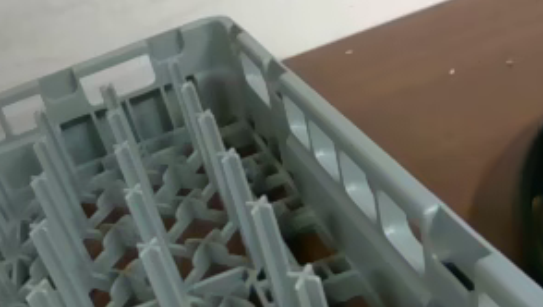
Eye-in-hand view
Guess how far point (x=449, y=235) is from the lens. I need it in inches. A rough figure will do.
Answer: 9 inches
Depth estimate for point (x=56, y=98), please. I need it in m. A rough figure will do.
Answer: 0.48 meters
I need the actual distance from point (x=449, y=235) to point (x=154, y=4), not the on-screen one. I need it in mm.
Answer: 434 millimeters
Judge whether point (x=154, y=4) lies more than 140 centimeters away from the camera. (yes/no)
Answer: No
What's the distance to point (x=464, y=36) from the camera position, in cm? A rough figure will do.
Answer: 59 centimeters
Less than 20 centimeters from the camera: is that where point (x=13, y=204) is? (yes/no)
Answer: No
